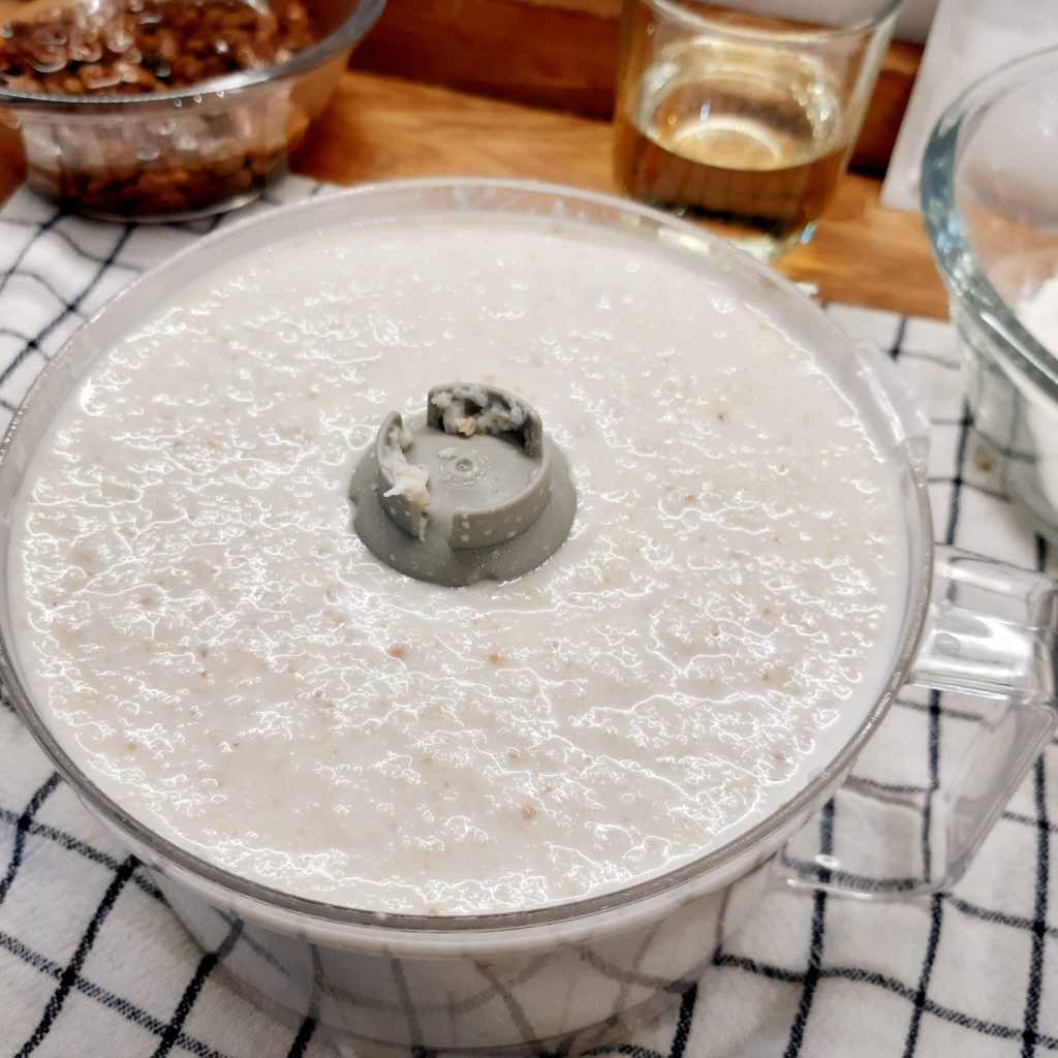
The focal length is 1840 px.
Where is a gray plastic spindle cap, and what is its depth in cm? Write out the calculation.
Pixel: (464, 490)
Endpoints: (355, 502), (569, 477)
Size in the image = √((569 − 355)² + (502 − 477)²) = 215 px
True size ≈ 4.3 cm
Distance = focal length × true size / size in the image = 1840 × 4.3 / 215 = 36.8 cm
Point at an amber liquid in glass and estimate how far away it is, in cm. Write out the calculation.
Pixel: (733, 141)
Endpoints: (620, 106), (838, 179)
Size in the image = √((838 − 620)² + (179 − 106)²) = 230 px
True size ≈ 6.7 cm
Distance = focal length × true size / size in the image = 1840 × 6.7 / 230 = 53.6 cm
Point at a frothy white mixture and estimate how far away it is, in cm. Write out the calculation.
Pixel: (479, 677)
Endpoints: (16, 582), (898, 563)
Size in the image = √((898 − 16)² + (582 − 563)²) = 882 px
True size ≈ 17.8 cm
Distance = focal length × true size / size in the image = 1840 × 17.8 / 882 = 37.1 cm
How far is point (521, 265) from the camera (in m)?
0.437
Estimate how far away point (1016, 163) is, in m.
0.525
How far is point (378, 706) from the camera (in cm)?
35.3
